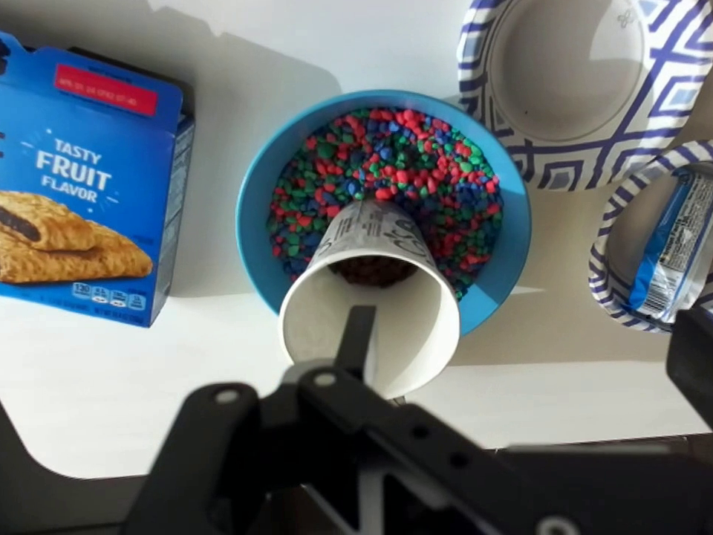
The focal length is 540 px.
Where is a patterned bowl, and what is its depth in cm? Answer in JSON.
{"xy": [581, 71], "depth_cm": 34.9}
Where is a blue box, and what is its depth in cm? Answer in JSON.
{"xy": [66, 127], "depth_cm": 30.5}
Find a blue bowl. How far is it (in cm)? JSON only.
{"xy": [495, 283], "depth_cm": 35.6}
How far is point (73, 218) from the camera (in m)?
0.331
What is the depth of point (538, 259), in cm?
41.7
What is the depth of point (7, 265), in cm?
34.3
